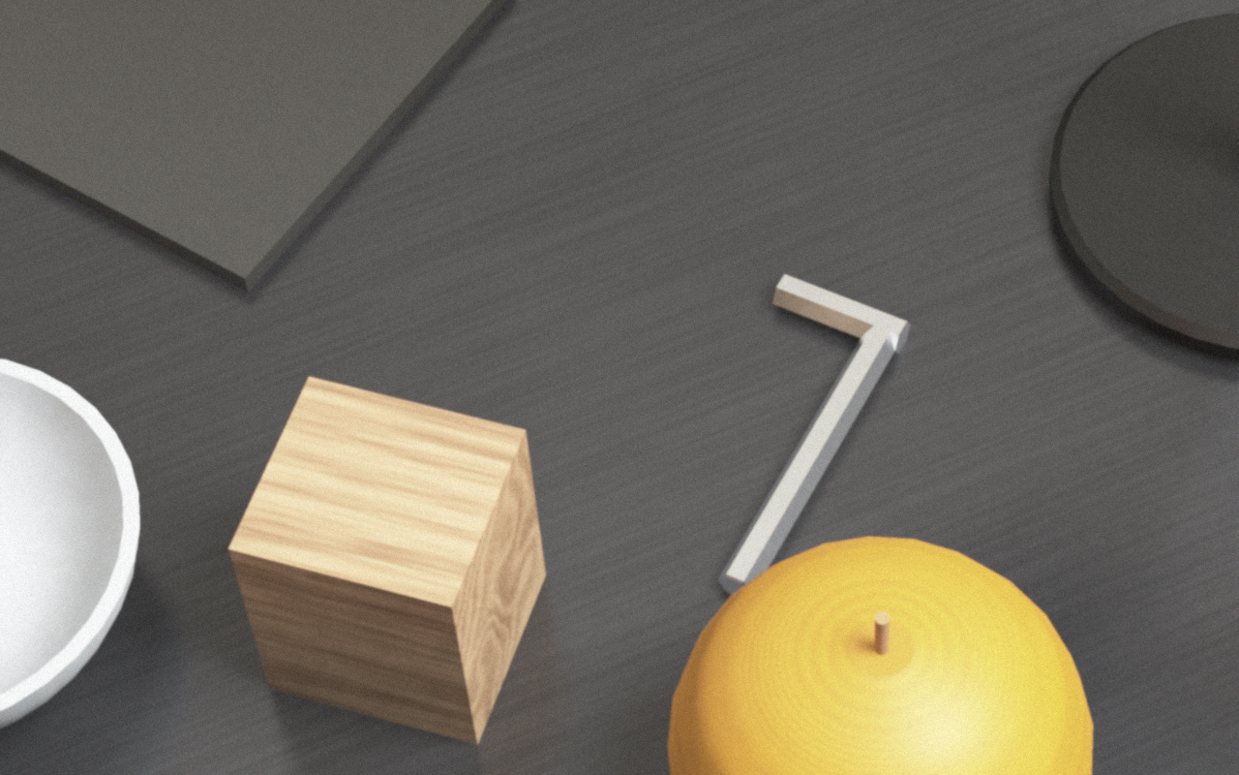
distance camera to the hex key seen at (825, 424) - 0.647 metres
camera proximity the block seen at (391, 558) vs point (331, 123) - the block seen at (391, 558)
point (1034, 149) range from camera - 0.693 metres
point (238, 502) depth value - 0.652 metres
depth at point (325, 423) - 0.600 metres
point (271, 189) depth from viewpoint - 0.692 metres
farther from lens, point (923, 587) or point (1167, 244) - point (1167, 244)
